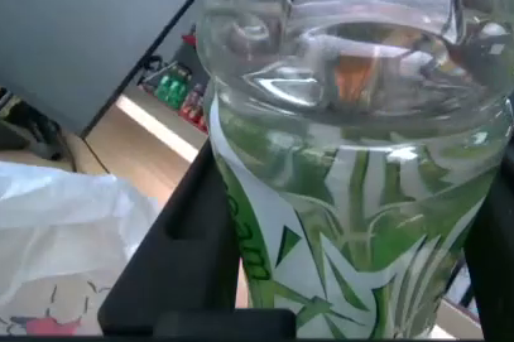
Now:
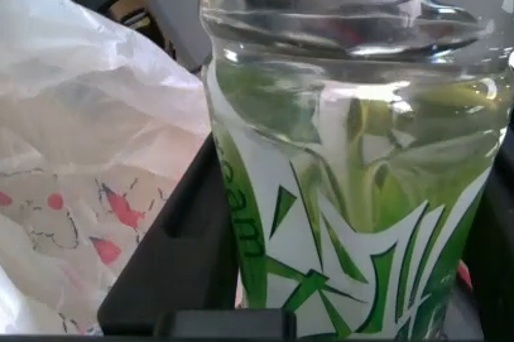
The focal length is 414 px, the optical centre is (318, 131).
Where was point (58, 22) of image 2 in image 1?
out of view
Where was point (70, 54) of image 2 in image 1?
out of view
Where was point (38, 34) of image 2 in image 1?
out of view
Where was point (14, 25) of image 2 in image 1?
out of view
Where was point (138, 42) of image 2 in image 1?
out of view
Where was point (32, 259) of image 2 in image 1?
out of view
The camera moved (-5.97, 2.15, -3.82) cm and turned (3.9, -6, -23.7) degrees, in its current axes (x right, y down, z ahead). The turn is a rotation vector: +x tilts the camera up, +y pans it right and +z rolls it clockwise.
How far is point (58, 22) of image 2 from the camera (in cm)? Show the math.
In image 1: out of view, so can't triangulate
Estimated depth ~ 27.7 cm
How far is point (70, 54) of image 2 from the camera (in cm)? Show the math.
In image 1: out of view, so can't triangulate
Estimated depth ~ 28.8 cm
